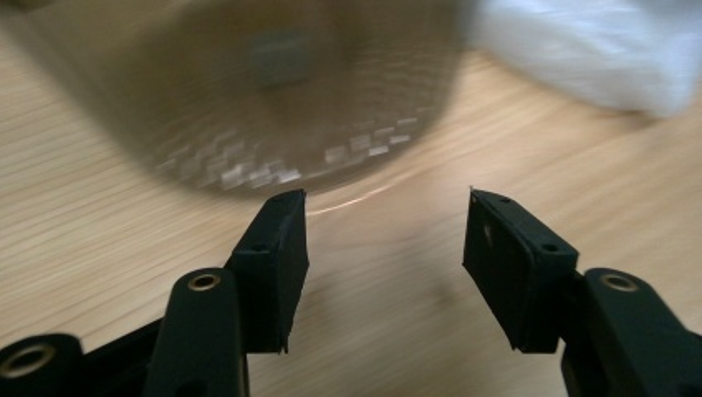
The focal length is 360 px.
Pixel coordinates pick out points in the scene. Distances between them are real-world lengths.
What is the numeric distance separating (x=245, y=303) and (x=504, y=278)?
0.054 meters

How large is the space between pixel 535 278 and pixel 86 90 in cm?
20.6

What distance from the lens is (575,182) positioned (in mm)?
132

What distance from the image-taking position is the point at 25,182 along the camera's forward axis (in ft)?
0.472

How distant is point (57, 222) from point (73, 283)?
0.029 metres

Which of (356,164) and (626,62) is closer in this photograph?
(356,164)

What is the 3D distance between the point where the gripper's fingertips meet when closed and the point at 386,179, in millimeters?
28

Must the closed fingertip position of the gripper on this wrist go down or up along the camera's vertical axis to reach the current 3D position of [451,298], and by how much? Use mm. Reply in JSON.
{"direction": "down", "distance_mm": 24}

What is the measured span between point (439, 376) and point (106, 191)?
5.41 inches

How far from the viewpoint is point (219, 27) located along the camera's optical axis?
19.5 centimetres

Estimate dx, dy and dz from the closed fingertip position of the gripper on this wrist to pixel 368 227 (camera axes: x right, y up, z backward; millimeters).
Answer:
(-4, -3, -13)

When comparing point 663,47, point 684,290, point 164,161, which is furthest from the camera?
point 663,47

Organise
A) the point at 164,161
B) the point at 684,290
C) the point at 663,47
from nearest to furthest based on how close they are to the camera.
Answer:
the point at 684,290 < the point at 164,161 < the point at 663,47

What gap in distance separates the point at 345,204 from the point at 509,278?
68 mm

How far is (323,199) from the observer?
5.23 inches

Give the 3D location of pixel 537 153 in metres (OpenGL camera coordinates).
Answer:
(0.073, 0.018, -0.140)

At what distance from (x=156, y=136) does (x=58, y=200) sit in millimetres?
44

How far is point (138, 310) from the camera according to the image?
4.47 inches

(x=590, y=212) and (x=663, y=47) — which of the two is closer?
(x=590, y=212)

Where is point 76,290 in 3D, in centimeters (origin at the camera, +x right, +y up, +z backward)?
(-9.1, -3.0, -11.8)

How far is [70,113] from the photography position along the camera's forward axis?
16.5 centimetres

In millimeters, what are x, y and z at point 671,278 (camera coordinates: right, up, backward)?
(100, -25, -111)

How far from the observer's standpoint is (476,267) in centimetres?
9.0

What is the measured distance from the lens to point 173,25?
20.0 cm

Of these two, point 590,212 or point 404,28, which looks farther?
point 404,28

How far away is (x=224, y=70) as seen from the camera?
0.577 ft

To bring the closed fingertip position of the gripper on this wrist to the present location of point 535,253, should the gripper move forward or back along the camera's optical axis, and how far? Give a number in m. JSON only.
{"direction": "back", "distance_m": 0.046}
